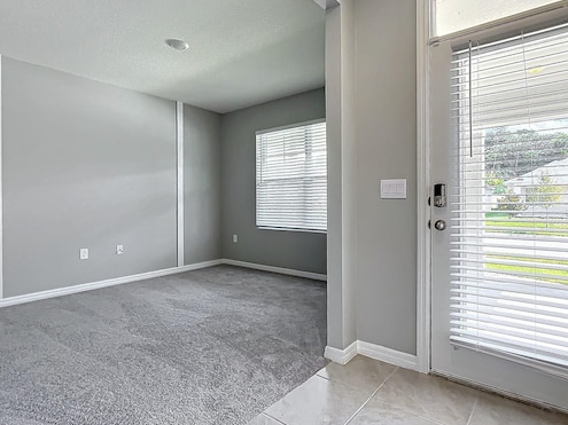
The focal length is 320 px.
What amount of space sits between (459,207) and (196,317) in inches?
93.2

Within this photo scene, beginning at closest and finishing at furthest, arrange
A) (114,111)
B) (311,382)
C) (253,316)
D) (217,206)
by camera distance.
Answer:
(311,382)
(253,316)
(114,111)
(217,206)

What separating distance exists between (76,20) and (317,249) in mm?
3410

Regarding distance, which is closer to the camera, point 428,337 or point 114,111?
point 428,337

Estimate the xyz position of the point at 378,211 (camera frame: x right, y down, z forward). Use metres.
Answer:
(0.62, -0.01, 2.05)

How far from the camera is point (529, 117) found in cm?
151

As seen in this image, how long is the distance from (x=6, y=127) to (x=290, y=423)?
3.94 m

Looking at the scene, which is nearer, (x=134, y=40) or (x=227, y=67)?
(x=134, y=40)

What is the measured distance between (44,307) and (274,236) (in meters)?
2.73

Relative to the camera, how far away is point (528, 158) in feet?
4.98

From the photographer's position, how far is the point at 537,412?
1.50 metres

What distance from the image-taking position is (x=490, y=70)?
1.62 meters

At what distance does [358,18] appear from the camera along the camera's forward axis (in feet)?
6.79

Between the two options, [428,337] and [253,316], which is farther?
[253,316]

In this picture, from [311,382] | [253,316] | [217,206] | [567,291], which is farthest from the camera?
[217,206]

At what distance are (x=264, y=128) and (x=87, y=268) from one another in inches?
117

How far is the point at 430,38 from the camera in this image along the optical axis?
5.83 feet

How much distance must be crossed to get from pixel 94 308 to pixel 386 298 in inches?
112

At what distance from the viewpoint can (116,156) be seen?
428 centimetres

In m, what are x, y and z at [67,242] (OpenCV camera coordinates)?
(-2.52, 0.34, 3.91)

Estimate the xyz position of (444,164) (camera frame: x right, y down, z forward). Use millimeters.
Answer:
(925, -278, 1765)

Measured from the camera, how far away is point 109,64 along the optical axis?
11.6 ft

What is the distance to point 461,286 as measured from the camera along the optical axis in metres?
1.75
